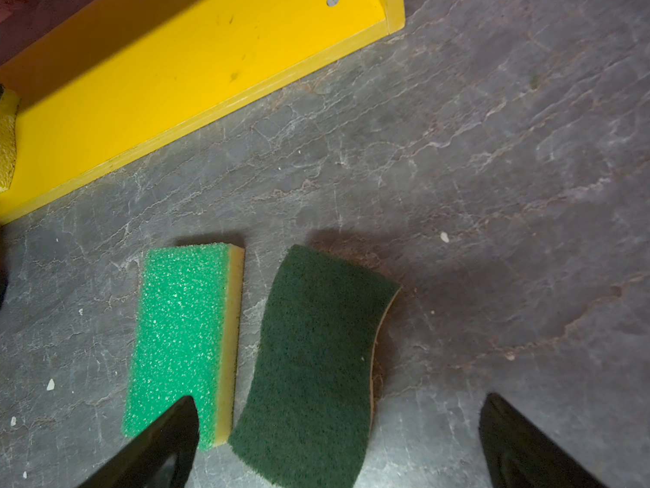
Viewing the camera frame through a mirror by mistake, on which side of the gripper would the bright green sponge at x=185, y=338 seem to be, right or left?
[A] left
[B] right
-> [B] right
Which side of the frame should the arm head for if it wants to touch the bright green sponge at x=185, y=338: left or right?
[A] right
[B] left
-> [B] left
